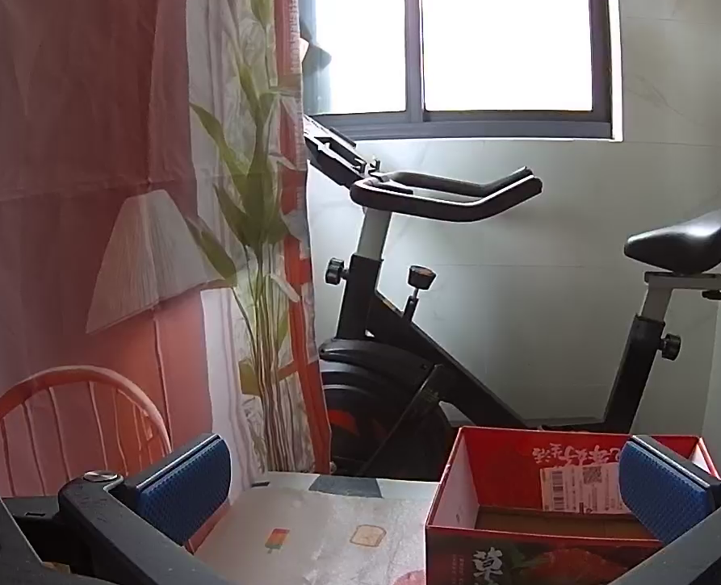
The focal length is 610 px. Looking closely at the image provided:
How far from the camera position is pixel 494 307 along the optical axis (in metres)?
1.451

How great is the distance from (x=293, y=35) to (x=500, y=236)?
703 millimetres

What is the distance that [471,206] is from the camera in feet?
3.028

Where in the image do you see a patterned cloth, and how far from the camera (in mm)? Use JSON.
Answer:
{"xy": [313, 535], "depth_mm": 731}

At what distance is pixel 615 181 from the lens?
1.315 metres

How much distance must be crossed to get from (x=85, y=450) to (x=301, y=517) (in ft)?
1.158

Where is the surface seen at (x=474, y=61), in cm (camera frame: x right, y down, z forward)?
(28.9, -60.7, 148.2)

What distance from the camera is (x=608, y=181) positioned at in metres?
1.319

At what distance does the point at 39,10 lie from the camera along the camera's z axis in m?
0.410

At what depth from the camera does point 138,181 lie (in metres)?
0.585

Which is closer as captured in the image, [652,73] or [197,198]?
[197,198]

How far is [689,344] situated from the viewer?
135.0 cm

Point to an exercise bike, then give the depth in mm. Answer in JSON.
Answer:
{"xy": [384, 367], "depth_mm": 1230}

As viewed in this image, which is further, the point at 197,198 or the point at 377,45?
the point at 377,45

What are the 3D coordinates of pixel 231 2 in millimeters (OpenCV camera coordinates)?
(-185, -396, 751)

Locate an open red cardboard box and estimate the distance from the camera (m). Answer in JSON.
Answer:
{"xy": [515, 549], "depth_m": 0.503}

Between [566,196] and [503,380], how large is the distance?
0.487 m

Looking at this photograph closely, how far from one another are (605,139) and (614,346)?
506mm

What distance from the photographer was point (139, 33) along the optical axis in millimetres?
558

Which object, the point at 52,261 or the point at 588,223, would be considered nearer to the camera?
the point at 52,261

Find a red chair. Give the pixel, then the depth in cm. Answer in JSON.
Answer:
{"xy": [54, 431], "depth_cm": 46.0}
